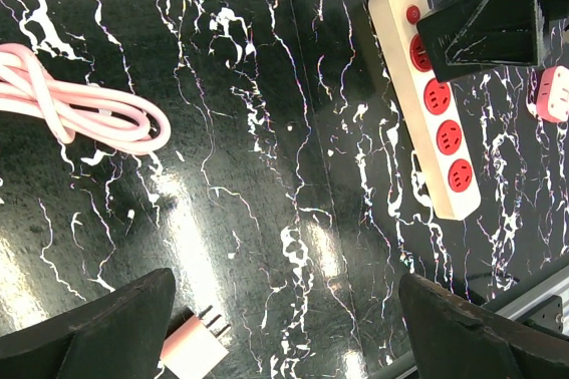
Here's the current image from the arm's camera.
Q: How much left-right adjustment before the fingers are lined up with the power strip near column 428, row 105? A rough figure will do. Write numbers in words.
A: one hundred thirty-five millimetres to the right
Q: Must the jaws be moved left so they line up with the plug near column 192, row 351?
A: yes
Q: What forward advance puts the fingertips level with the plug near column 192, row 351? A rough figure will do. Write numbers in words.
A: forty-six millimetres
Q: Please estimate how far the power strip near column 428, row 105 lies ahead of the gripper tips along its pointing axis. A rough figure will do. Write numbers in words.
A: two hundred sixty-four millimetres
